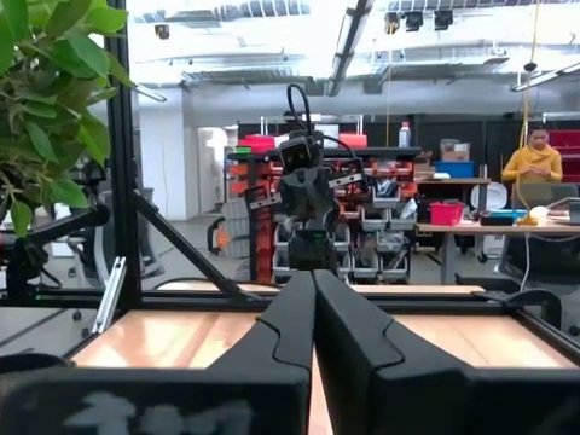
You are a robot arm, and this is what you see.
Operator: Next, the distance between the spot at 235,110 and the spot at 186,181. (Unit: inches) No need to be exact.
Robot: Around 42 inches
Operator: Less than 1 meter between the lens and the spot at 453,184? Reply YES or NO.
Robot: NO
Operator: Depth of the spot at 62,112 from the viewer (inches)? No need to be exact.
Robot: Around 11 inches
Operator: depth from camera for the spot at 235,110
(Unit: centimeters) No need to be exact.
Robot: Around 476 centimeters
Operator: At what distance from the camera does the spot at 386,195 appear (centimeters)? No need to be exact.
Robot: Around 208 centimeters
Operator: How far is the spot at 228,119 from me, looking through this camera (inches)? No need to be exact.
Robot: Around 187 inches
